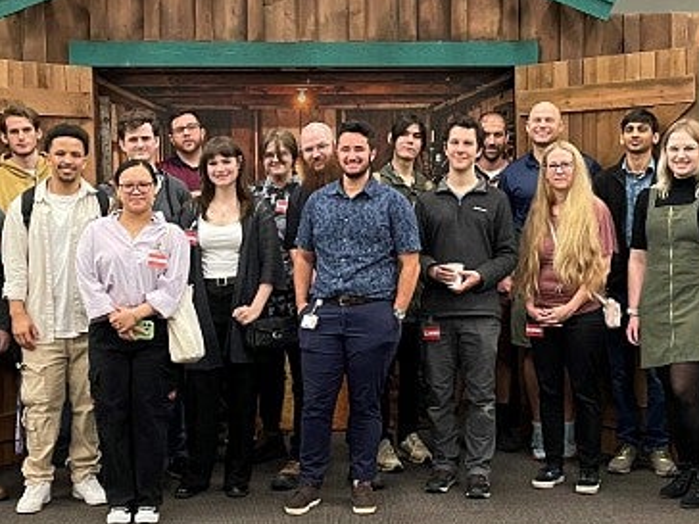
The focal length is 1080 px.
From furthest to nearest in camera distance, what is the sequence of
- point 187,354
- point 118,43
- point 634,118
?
point 118,43 > point 634,118 > point 187,354

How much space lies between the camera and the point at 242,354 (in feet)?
15.6

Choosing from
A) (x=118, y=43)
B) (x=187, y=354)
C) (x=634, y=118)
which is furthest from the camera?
(x=118, y=43)

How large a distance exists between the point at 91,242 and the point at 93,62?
91.2 inches

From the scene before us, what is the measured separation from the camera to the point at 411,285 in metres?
4.56

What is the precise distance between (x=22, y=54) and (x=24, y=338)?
244 cm

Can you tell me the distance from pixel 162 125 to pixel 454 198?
8.56 ft

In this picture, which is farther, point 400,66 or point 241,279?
point 400,66

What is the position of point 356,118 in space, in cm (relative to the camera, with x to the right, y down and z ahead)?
(4, -91, 677)

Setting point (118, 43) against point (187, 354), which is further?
point (118, 43)

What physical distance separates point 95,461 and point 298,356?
1.02 meters

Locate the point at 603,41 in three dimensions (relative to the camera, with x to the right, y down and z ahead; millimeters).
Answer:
(1540, -1343, 6587)

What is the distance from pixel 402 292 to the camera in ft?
15.0

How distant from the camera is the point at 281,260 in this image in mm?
4732

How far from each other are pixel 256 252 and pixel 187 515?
115cm

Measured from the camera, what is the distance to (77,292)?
4.57 metres

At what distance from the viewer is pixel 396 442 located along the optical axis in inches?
215

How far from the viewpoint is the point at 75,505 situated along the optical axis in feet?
15.3

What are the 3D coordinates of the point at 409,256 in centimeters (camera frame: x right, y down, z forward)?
(25, -3, 455)

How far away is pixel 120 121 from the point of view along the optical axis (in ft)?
21.6

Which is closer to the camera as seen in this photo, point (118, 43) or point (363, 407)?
point (363, 407)

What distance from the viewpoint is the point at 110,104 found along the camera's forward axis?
21.5ft

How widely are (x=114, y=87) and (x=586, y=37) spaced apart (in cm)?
290
